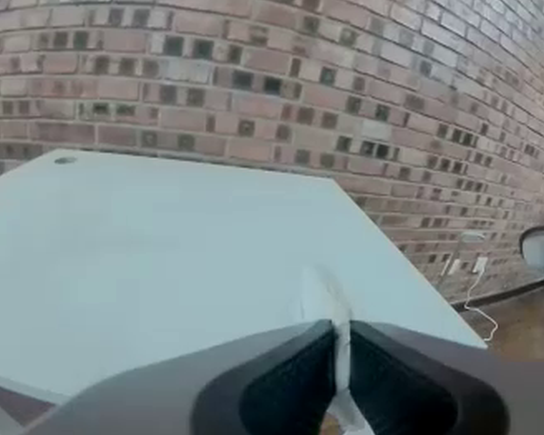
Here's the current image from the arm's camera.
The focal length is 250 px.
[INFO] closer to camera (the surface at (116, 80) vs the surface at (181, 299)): The surface at (181, 299).
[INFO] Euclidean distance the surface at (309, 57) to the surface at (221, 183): 401 mm.
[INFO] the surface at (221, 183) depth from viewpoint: 572 mm.
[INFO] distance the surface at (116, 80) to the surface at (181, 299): 613 mm.
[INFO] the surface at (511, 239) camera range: 1023 mm.
